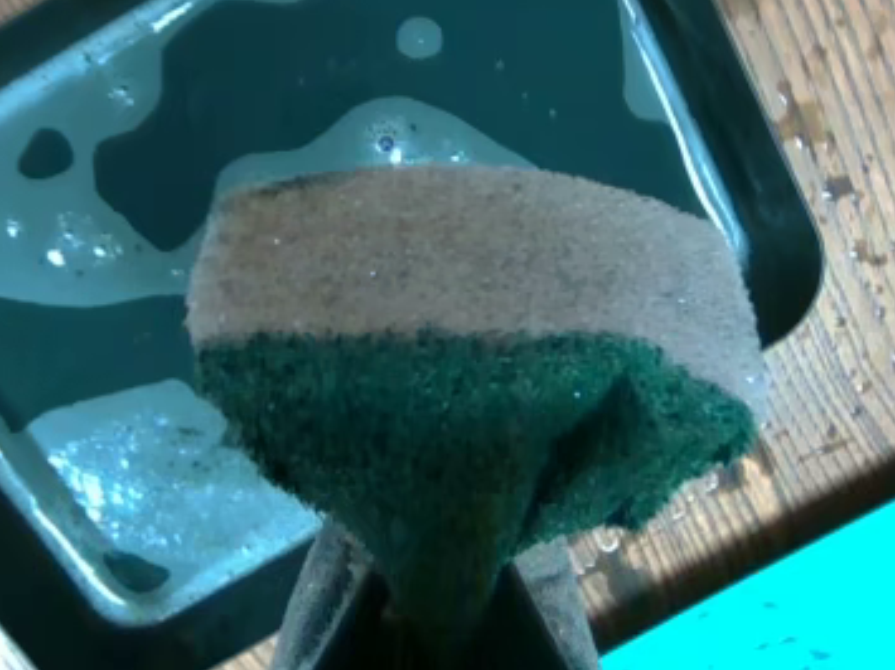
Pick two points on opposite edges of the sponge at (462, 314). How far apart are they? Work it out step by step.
Actual size ≈ 4.2 cm
Edge pixels: (372, 172), (597, 524)
Size in pixels = √((597 − 372)² + (524 − 172)²) = 418 px
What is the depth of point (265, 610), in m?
0.26
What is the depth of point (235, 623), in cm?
26.4
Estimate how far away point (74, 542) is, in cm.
27.4
